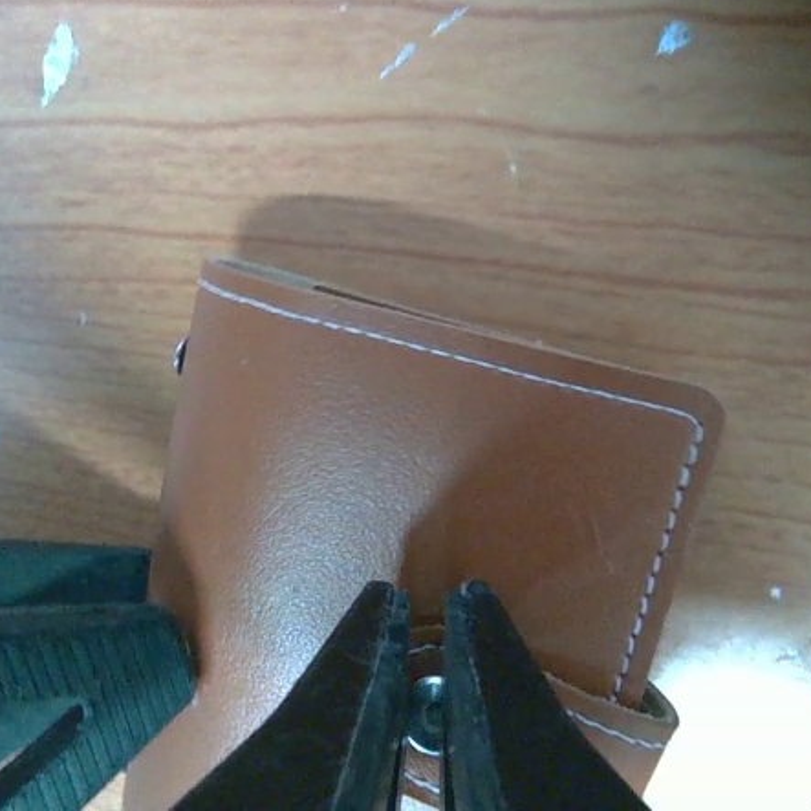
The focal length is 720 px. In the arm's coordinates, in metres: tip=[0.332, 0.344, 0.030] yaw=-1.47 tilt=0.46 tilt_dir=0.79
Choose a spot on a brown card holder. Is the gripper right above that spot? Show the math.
Brown card holder: pixel (361, 440)
Where the gripper would land: (460, 575)
Error right in the image ≈ -0.016 m
Error up in the image ≈ 0.020 m
Image right, in the arm's axes = (cos(yaw), sin(yaw)) = (cos(-1.47), sin(-1.47)) = (0.101, -0.995)
Image up, in the arm's axes = (-sin(yaw), cos(yaw)) = (0.995, 0.101)
Move = error right × image right + error up × image up = -0.016 × (0.101, -0.995) + 0.020 × (0.995, 0.101) = (0.018, 0.018) m
Goal = tip + move = (0.332, 0.344) + (0.018, 0.018) = (0.350, 0.362) m
Length of the move = √(0.018² + 0.018²) = 0.025 m
Lined up (within 0.02 m)? 0.025 ≥ 0.02, so no
